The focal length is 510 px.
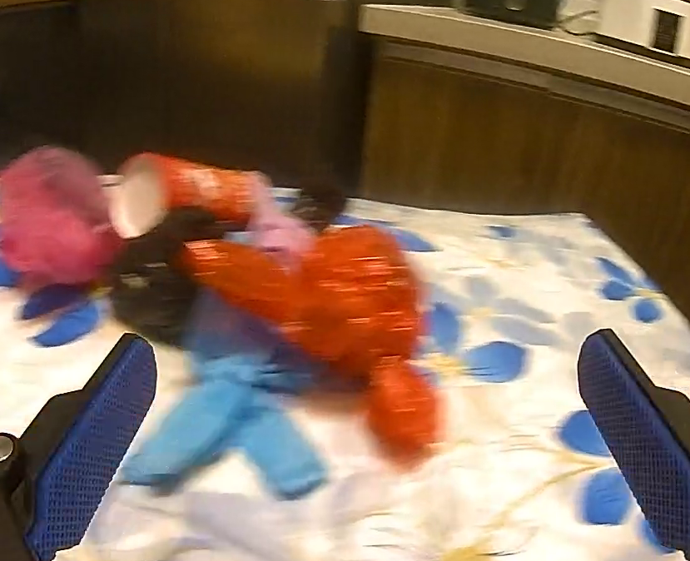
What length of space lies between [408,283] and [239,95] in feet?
2.427

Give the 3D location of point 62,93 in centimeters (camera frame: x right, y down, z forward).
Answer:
(-73.9, -45.3, 112.3)

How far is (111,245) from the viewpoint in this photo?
0.947 feet

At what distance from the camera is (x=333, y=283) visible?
0.759 ft

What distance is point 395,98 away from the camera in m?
0.877

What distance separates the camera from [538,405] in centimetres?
25.9

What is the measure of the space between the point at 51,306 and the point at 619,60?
791 millimetres

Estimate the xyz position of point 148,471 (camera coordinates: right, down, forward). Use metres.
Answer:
(-0.082, 0.083, 0.197)

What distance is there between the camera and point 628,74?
660mm

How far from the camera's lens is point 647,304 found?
38.3 cm

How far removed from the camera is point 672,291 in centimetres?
79.1

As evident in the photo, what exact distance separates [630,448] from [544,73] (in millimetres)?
790

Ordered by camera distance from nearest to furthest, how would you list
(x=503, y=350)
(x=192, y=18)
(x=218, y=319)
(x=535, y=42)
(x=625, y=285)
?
(x=218, y=319), (x=503, y=350), (x=625, y=285), (x=535, y=42), (x=192, y=18)

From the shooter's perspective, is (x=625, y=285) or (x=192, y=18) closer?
(x=625, y=285)

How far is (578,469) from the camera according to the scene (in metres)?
0.220

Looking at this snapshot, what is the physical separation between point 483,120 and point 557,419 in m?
0.679

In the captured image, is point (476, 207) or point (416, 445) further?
point (476, 207)

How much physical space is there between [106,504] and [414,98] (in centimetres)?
82.3

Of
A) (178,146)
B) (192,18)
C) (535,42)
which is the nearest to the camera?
(535,42)

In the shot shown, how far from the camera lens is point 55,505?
6.9cm

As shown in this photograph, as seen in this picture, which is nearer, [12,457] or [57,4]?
[12,457]

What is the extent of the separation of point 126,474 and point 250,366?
0.257 feet

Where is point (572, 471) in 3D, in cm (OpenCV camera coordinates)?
(10.6, 9.6, 21.9)
